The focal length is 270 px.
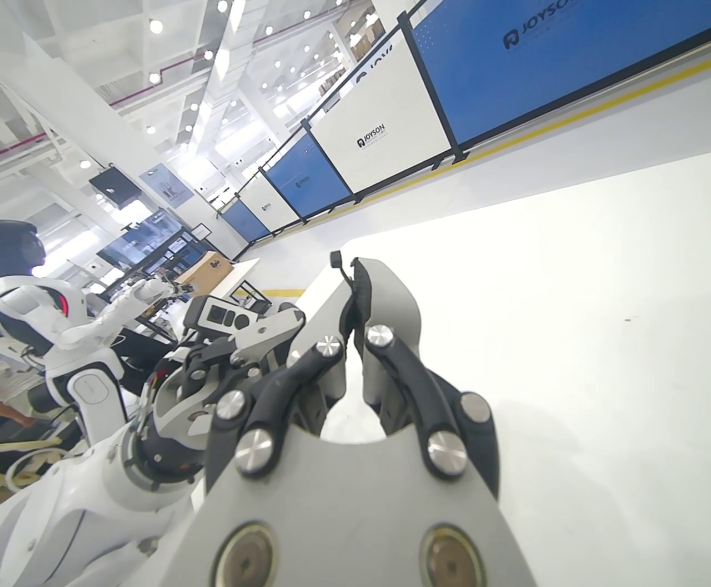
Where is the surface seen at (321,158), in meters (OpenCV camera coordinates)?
(-0.483, -1.555, 3.146)

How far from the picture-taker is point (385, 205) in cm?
261.0

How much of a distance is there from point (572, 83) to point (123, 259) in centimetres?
542.9

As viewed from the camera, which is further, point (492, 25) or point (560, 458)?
point (492, 25)

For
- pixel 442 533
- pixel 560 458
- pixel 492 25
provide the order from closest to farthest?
pixel 442 533
pixel 560 458
pixel 492 25

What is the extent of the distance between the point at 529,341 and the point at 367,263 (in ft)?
0.683

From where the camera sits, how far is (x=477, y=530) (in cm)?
4.9

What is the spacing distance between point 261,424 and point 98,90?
578.9cm

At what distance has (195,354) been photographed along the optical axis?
0.179 m

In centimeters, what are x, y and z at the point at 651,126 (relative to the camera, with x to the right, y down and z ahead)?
(143.6, -76.9, 123.3)

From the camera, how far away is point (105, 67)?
341.5 cm

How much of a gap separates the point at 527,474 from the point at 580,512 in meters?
0.030

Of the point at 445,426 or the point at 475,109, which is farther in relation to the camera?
the point at 475,109

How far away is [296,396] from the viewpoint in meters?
0.074

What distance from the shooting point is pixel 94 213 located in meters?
3.862

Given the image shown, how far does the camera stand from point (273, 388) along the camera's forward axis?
7.4cm

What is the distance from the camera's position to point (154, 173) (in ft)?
13.580
